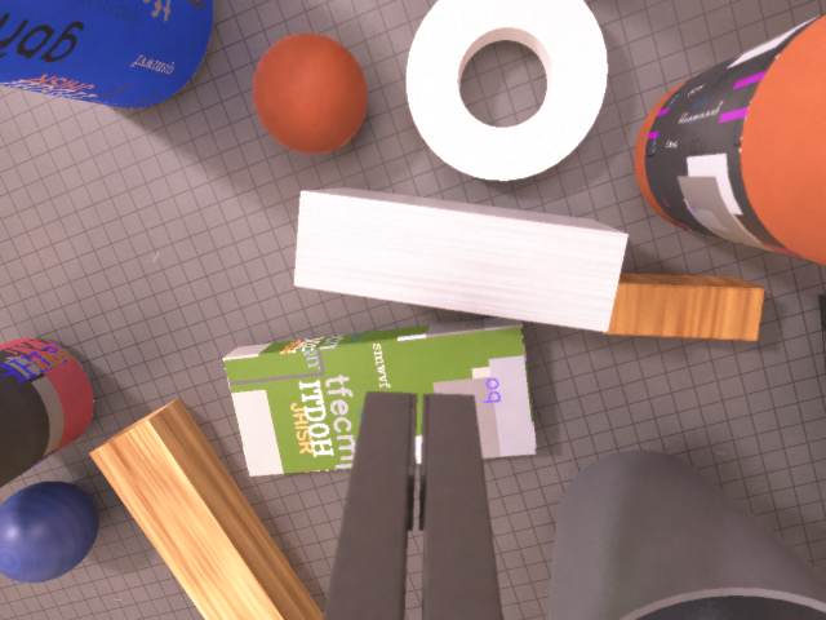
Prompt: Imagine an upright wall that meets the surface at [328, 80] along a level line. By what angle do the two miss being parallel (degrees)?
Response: 55 deg.

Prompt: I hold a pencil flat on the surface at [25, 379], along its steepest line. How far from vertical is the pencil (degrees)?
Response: 0 deg.

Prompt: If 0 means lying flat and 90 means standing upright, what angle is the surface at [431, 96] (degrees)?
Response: 0 deg.

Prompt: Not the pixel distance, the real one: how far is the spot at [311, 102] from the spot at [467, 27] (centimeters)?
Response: 6cm.

